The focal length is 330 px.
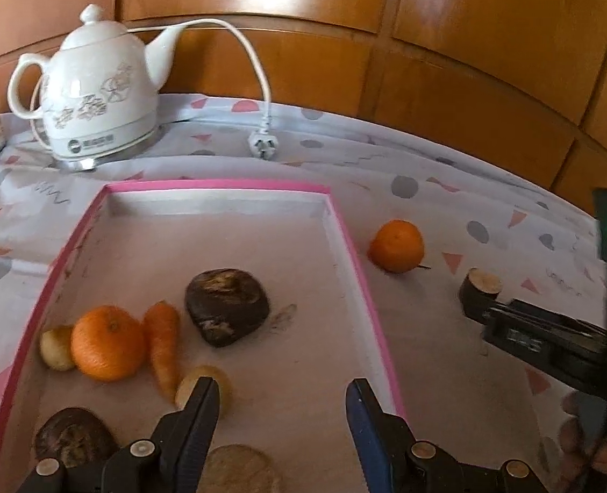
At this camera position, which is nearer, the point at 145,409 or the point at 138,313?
the point at 145,409

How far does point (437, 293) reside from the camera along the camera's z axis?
24.7cm

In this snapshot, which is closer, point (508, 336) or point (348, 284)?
point (508, 336)

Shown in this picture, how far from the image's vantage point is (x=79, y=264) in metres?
0.188

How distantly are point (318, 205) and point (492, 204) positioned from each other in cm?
23.3

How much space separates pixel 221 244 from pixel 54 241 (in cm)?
14.5

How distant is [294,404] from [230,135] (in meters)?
0.345

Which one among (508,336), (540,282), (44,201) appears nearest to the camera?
(508,336)

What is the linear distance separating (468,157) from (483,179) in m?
0.046

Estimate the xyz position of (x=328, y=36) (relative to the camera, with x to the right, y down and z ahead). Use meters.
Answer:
(0.039, -0.294, 0.392)

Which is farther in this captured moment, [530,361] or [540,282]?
[540,282]

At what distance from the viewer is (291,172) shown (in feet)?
1.011

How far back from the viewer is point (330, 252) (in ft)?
0.808

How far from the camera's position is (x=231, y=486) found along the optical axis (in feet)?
0.312

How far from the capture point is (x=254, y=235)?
249 millimetres

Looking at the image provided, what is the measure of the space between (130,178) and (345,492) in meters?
0.314

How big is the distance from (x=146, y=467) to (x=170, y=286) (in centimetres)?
14.9

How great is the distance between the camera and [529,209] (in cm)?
42.0

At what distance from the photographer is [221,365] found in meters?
0.163

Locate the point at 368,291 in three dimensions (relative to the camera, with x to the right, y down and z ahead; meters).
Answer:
(0.037, 0.025, 0.185)

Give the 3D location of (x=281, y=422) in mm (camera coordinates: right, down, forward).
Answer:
(-10, 85, 145)

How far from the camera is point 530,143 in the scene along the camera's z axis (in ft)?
1.475

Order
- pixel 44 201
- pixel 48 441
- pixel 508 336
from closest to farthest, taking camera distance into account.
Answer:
1. pixel 48 441
2. pixel 508 336
3. pixel 44 201
